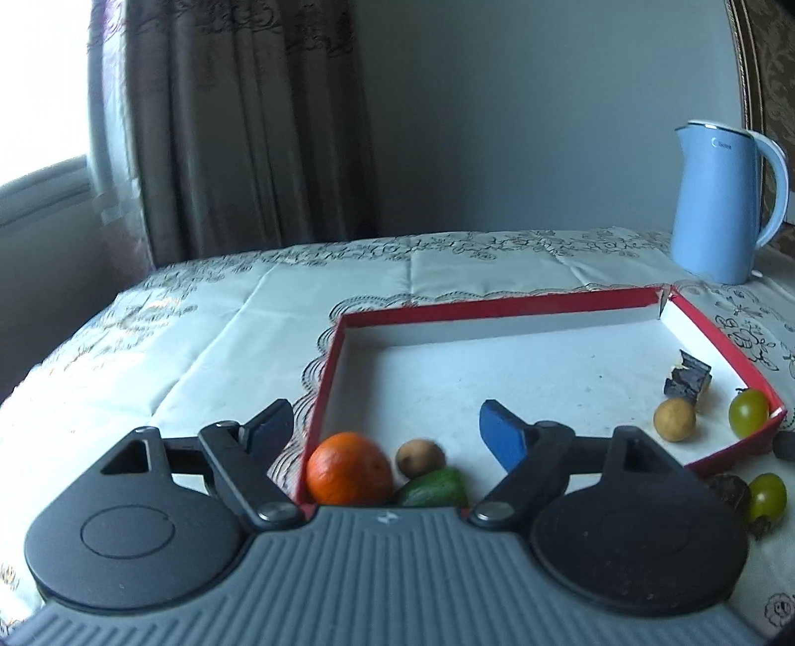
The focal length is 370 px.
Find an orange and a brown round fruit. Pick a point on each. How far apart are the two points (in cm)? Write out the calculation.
Orange: at (349, 469), depth ≈ 15.8 cm
Brown round fruit: at (418, 458), depth ≈ 17.7 cm
Gap across the image ≈ 3.3 cm
Depth gap = 17.7 − 15.8 = 1.9 cm
Distance = √(gap across the image² + depth gap²) = √(3.3² + 1.9²) = 3.8 cm
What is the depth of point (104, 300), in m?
0.65
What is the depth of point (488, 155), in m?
1.08
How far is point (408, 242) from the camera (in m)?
0.57
